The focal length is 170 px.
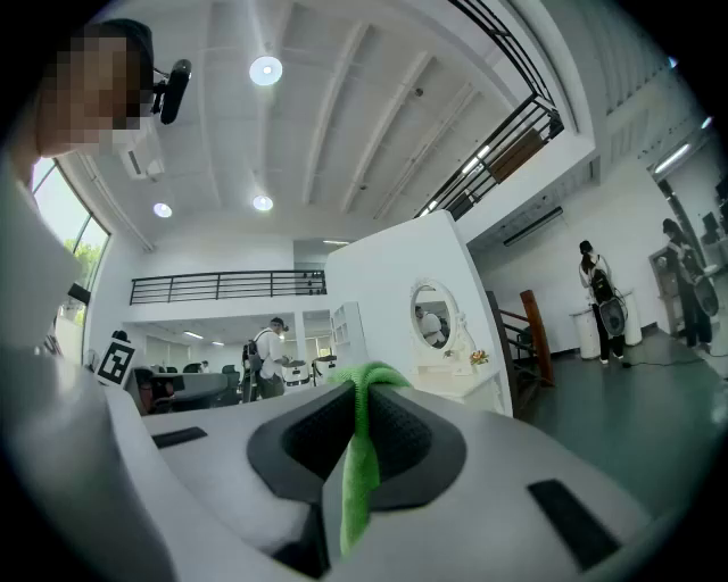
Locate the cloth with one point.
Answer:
(355, 490)

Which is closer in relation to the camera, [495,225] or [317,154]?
[495,225]

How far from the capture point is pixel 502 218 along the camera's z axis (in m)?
2.089

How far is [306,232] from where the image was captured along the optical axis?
5754mm

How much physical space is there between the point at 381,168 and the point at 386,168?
15.3cm

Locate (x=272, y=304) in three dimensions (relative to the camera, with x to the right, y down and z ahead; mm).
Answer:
(-2566, 247, 4472)

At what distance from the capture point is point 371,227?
22.806 ft

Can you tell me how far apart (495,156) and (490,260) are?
6.758ft

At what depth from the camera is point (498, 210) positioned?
2096mm

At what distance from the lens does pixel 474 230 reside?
100.33 inches

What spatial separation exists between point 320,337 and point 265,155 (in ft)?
17.978

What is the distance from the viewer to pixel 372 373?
0.328 feet

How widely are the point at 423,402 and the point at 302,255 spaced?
6224 millimetres

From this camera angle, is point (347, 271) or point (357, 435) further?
point (347, 271)

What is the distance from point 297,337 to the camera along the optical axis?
169.72 inches

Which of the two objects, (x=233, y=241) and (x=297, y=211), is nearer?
(x=233, y=241)

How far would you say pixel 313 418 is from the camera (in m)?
0.063

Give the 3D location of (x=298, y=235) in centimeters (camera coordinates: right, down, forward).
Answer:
(-228.7, -207.9, 560.3)
